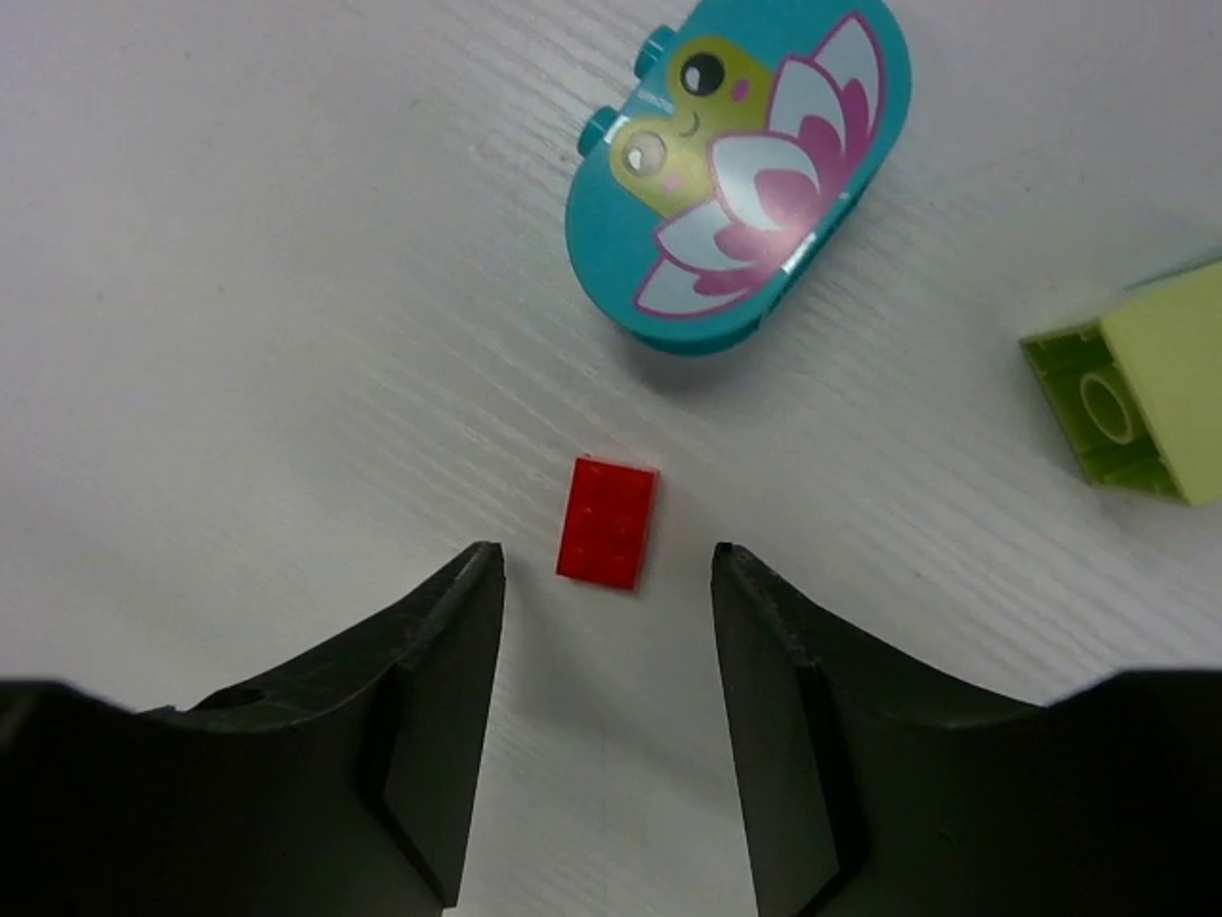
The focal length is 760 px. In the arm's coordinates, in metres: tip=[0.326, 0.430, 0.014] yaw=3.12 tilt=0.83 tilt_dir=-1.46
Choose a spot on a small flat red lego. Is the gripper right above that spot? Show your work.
Small flat red lego: at (608, 522)
Spot straight below the gripper: (604, 560)
Error right in the image ≈ 0.001 m
Error up in the image ≈ 0.008 m
Image right, in the arm's axes = (cos(yaw), sin(yaw)) = (cos(3.12), sin(3.12)) = (-1.000, 0.022)
Image up, in the arm's axes = (-sin(yaw), cos(yaw)) = (-0.022, -1.000)
Move = error right × image right + error up × image up = 0.001 × (-1.000, 0.022) + 0.008 × (-0.022, -1.000) = (-0.001, -0.008) m
Goal = tip + move = (0.326, 0.430) + (-0.001, -0.008) = (0.325, 0.422) m
Distance to move = √((-0.001)² + (-0.008)²) = 0.008 m
Lined up (within 0.02 m)? 0.008 < 0.02, so yes
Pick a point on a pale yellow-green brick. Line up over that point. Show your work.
Pale yellow-green brick: at (1140, 388)
Spot straight below the gripper: (604, 560)
Error right in the image ≈ 0.084 m
Error up in the image ≈ 0.032 m
Image right, in the arm's axes = (cos(yaw), sin(yaw)) = (cos(3.12), sin(3.12)) = (-1.000, 0.022)
Image up, in the arm's axes = (-sin(yaw), cos(yaw)) = (-0.022, -1.000)
Move = error right × image right + error up × image up = 0.084 × (-1.000, 0.022) + 0.032 × (-0.022, -1.000) = (-0.085, -0.030) m
Goal = tip + move = (0.326, 0.430) + (-0.085, -0.030) = (0.241, 0.400) m
Distance to move = √((-0.085)² + (-0.030)²) = 0.090 m
Already lined up (within 0.02 m)? 0.090 ≥ 0.02, so no
